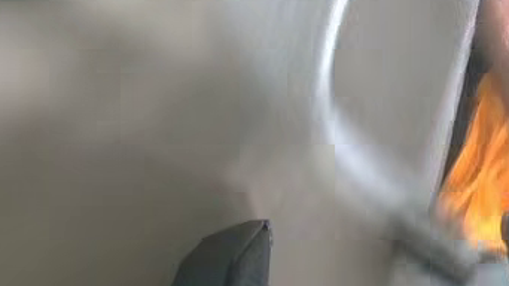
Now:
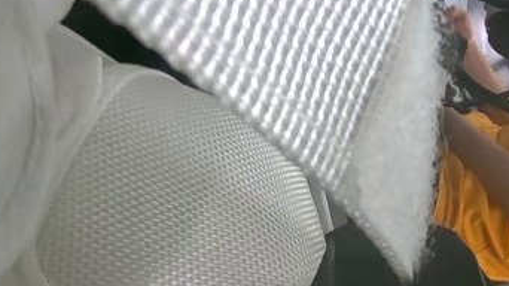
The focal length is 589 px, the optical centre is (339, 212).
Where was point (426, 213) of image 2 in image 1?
moved
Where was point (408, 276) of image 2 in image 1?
moved
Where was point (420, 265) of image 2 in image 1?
moved
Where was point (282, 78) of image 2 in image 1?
moved
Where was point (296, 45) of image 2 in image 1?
out of view
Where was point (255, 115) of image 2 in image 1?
moved
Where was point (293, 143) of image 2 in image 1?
moved
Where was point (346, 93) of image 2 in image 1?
out of view
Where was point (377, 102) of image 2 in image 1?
out of view
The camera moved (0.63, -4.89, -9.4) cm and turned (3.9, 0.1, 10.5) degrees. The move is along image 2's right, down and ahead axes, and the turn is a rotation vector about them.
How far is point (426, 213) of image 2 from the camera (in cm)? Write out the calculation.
In image 1: it moved, so can't triangulate
Depth by eye ~ 7.7 cm
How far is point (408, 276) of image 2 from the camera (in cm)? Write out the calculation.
In image 1: it moved, so can't triangulate
Depth by eye ~ 7.2 cm
